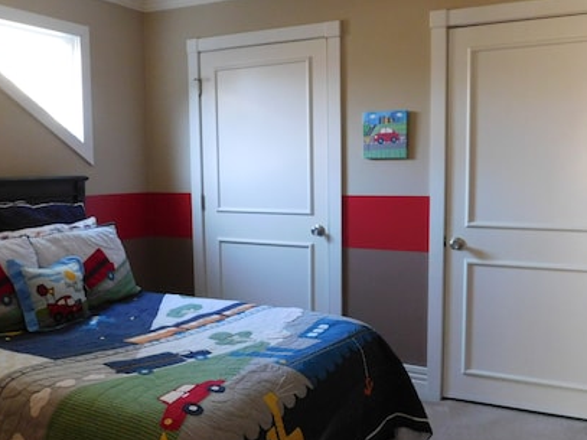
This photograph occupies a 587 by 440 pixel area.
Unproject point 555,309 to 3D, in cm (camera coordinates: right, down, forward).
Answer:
(135, 46, 309)

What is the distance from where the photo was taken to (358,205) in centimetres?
350

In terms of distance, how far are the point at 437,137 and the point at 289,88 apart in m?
0.95

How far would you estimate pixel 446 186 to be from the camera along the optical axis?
3269mm

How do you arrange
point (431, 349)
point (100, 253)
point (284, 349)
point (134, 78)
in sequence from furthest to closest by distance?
1. point (134, 78)
2. point (431, 349)
3. point (100, 253)
4. point (284, 349)

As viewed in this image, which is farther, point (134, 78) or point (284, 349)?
point (134, 78)

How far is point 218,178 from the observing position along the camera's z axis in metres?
3.88

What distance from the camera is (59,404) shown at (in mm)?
1702

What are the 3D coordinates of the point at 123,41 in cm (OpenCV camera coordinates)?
(-110, -116, 387)

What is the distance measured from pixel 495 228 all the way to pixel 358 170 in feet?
2.70

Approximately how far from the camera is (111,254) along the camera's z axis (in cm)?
290

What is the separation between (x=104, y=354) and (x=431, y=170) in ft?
6.56

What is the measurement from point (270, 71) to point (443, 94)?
107 cm

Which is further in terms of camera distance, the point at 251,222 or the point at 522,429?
the point at 251,222

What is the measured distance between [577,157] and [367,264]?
1.24 metres

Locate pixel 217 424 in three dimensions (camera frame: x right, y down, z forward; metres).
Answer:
(-0.21, 0.55, 1.59)

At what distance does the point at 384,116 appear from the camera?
11.0 ft

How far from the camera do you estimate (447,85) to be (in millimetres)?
3219

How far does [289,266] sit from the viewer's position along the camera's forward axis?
3719 millimetres

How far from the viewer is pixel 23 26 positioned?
3.23 metres

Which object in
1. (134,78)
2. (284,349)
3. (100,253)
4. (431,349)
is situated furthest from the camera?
(134,78)

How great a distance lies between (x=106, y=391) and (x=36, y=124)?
6.75ft

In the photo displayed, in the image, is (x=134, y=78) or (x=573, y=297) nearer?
(x=573, y=297)
